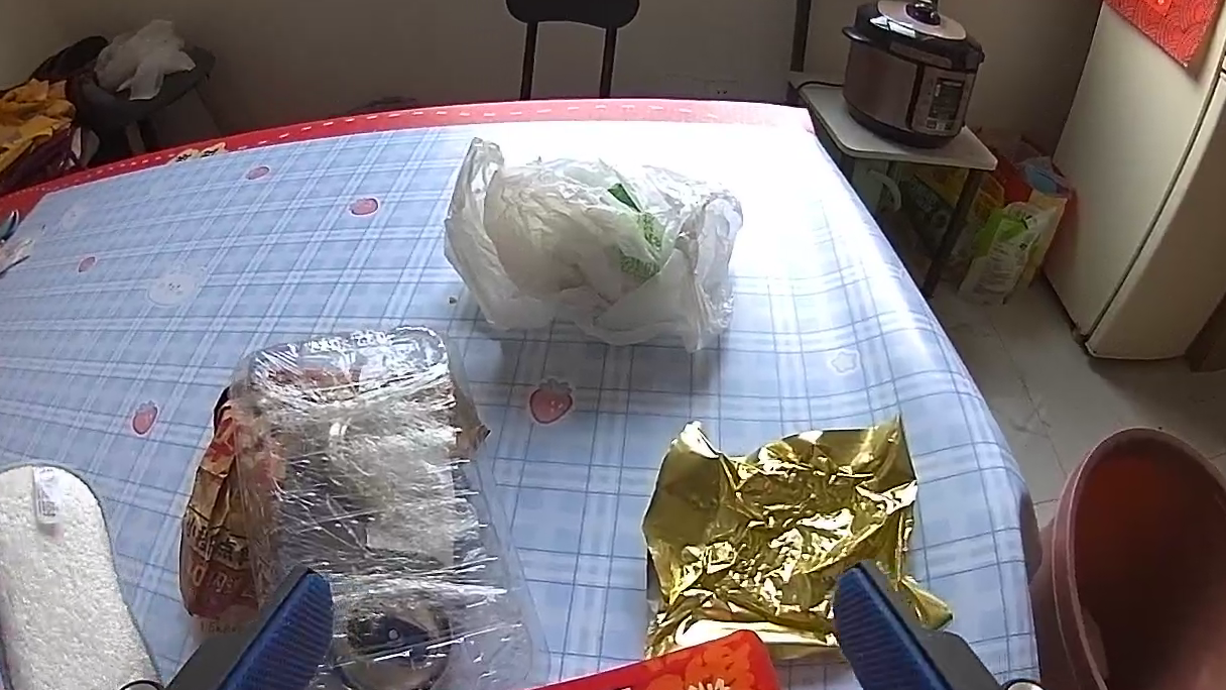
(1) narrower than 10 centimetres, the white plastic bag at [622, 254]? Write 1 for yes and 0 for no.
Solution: 0
